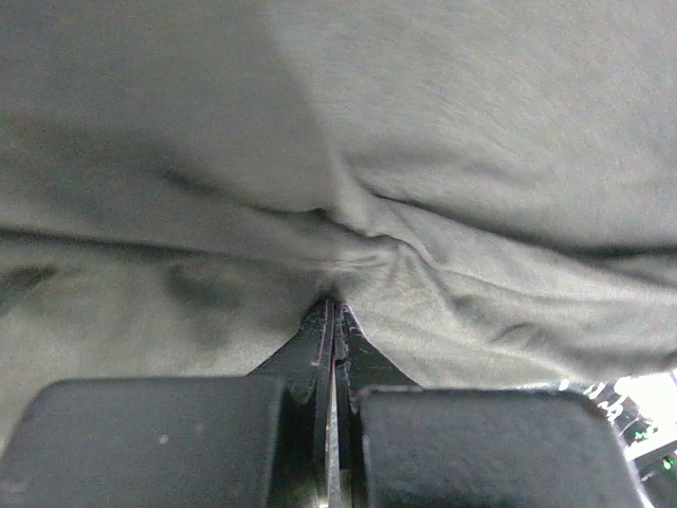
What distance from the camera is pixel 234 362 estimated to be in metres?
0.147

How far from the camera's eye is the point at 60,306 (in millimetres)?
121

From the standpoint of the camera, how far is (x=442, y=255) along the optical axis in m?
0.156

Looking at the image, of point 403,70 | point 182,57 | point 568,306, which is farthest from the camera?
point 568,306

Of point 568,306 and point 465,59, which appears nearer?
point 465,59

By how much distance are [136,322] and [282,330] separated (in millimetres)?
48

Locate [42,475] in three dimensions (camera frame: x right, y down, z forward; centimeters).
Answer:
(-2.2, 1.6, 3.0)

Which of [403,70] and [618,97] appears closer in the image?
[403,70]

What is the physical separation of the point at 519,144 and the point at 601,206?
6.8 centimetres

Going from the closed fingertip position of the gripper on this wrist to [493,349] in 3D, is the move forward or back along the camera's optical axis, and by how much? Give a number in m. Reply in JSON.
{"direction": "forward", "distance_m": 0.062}

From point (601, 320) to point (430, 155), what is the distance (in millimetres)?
167

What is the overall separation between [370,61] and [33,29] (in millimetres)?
76

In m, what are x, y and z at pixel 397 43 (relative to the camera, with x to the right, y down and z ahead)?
(0.015, -0.057, 0.110)

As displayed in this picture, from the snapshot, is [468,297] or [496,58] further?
[468,297]

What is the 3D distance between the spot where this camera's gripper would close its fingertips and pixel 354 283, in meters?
0.013

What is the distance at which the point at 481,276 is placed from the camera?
0.568ft

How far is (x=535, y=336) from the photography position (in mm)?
218

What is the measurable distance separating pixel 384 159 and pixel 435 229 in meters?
0.034

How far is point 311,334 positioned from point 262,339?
46 mm

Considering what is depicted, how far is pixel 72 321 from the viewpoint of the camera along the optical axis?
0.407ft

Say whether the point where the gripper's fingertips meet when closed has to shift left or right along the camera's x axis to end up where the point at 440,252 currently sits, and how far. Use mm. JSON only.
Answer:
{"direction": "right", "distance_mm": 40}

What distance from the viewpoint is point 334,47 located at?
106 millimetres

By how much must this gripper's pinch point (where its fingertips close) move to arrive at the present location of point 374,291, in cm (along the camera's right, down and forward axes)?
(1.5, -0.7, 0.4)

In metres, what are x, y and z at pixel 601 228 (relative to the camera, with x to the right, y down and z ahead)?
(0.124, -0.014, 0.193)

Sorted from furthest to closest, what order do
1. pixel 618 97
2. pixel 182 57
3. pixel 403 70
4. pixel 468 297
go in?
pixel 468 297 > pixel 618 97 > pixel 403 70 > pixel 182 57

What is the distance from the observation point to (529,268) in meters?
0.184

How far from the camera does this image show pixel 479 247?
16.3 centimetres
